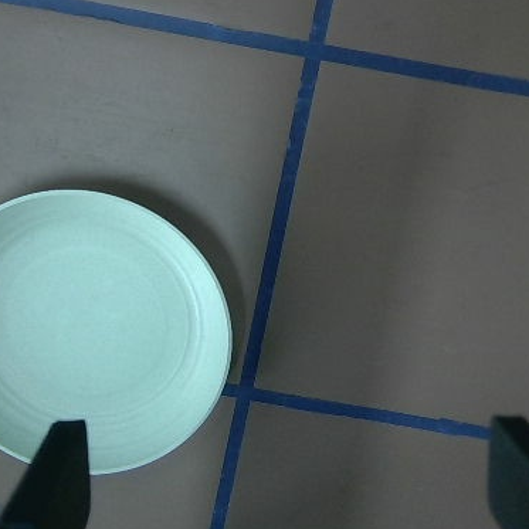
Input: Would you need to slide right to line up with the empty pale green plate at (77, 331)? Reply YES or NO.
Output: NO
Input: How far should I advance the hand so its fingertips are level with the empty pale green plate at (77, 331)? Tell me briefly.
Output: Roughly 0.285 m ahead of the tips.
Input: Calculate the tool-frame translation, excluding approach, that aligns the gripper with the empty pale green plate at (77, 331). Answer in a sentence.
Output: It's 0.120 m to the left and 0.064 m down in the gripper's frame.
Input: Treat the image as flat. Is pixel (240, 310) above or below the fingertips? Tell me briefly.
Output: Pixel (240, 310) appears above the fingertips in the image.
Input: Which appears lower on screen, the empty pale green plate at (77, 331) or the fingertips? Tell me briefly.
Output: In the image, the fingertips appear lower than the empty pale green plate at (77, 331).
